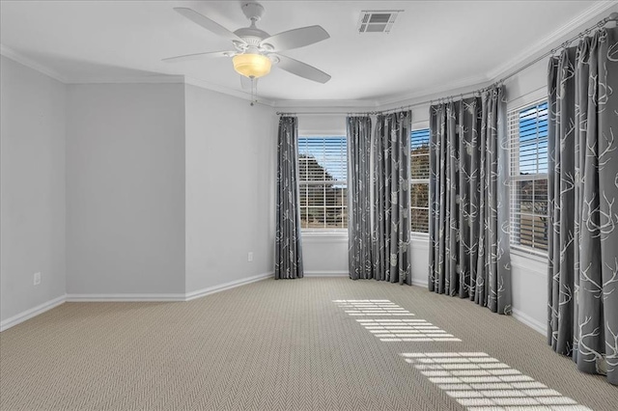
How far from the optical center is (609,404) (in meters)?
2.13

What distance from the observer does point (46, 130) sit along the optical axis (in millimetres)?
3881

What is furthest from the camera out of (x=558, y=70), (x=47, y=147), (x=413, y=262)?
(x=413, y=262)

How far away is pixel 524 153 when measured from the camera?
3600 mm

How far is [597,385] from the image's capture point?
2332 mm

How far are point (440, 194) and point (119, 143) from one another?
387 centimetres

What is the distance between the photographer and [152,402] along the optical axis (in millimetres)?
2168

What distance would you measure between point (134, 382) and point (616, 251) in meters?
3.23

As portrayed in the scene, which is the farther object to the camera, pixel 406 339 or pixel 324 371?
pixel 406 339

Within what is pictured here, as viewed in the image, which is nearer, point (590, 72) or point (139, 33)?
point (590, 72)

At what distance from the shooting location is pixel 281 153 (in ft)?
17.3

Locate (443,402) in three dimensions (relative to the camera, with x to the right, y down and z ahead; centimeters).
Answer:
(80, 117, 217)

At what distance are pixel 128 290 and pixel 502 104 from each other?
15.1 ft

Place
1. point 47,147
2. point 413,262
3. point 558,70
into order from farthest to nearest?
1. point 413,262
2. point 47,147
3. point 558,70

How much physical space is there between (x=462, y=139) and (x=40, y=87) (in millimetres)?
4632

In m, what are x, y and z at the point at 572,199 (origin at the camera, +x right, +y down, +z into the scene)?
(1.96, -0.05, 2.71)

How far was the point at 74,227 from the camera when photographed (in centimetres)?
418

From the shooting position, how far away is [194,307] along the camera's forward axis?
4.00 meters

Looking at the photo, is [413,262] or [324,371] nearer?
[324,371]

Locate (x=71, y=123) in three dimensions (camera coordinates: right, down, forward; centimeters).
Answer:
(-271, -94, 416)

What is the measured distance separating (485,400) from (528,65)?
9.59 feet

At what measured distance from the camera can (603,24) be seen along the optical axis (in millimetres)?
2461

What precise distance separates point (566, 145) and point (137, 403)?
134 inches
